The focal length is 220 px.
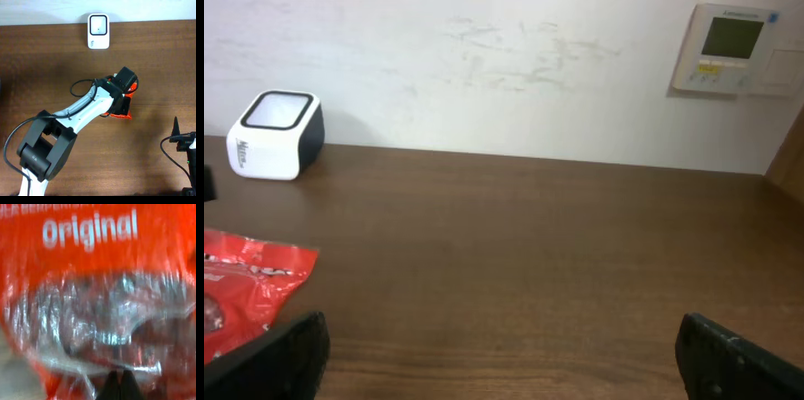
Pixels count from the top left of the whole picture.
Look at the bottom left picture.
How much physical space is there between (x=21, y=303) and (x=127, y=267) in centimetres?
5.0

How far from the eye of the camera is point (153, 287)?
10.0 cm

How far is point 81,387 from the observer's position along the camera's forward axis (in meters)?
0.111

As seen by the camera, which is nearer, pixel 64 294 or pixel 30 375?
pixel 64 294

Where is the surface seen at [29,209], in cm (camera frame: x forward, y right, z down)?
(9.2, -2.7, -3.7)

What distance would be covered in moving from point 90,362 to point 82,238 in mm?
57

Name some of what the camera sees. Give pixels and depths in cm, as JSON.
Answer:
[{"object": "red snack packet", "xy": [107, 270], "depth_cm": 9.7}]

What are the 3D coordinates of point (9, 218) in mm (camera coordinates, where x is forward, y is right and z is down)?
(94, -36, -34)

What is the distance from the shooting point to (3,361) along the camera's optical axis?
4.99 inches

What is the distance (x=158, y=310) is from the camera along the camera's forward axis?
104mm

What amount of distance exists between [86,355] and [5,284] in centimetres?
4.9

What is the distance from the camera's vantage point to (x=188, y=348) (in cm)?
11.0

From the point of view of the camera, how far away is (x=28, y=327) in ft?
0.344

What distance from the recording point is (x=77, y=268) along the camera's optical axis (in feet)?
0.321

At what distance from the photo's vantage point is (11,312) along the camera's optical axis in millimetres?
104

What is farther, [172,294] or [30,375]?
[30,375]

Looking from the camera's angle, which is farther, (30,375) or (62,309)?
(30,375)
